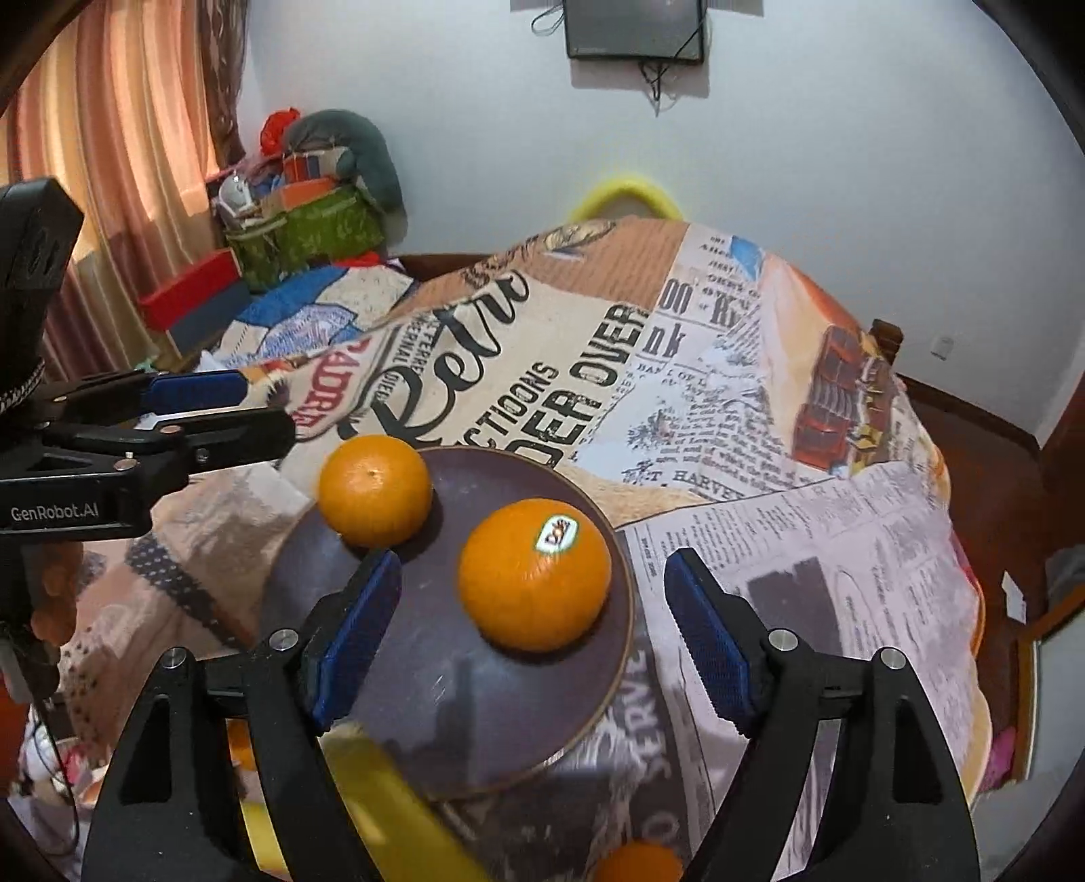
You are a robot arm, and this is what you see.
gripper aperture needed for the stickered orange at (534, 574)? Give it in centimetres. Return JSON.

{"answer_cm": 6.4}

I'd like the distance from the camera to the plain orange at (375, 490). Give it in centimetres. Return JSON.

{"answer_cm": 19.9}

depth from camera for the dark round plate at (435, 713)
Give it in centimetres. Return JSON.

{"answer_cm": 15.9}

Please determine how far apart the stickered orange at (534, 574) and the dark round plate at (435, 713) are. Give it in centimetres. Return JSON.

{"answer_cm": 8.4}

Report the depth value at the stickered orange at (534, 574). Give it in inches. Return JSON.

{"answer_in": 6.2}

